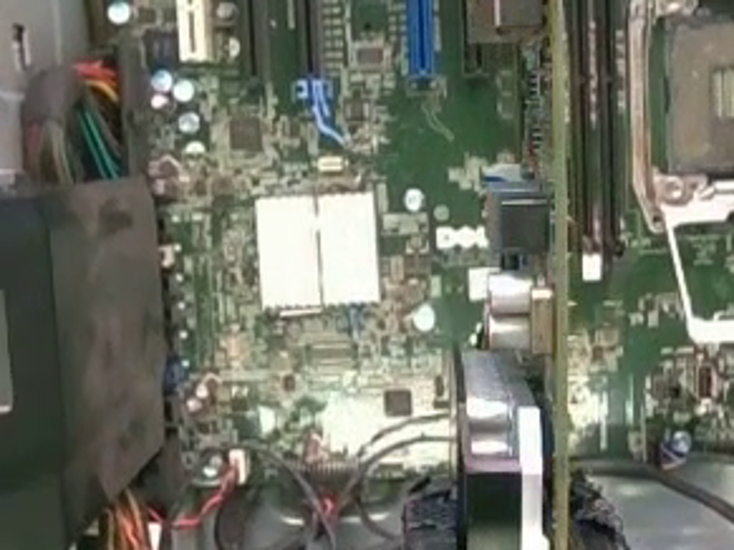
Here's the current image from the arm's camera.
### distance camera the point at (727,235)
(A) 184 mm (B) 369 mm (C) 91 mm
B

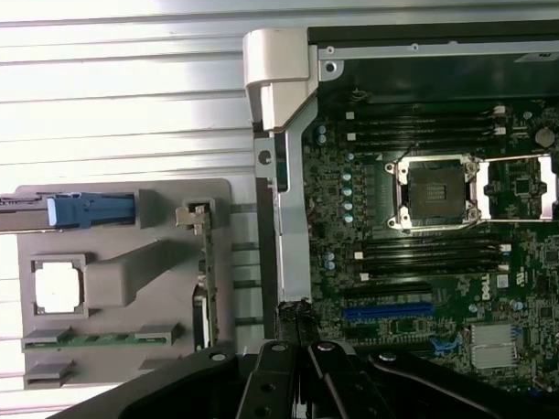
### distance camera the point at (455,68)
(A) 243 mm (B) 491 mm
A

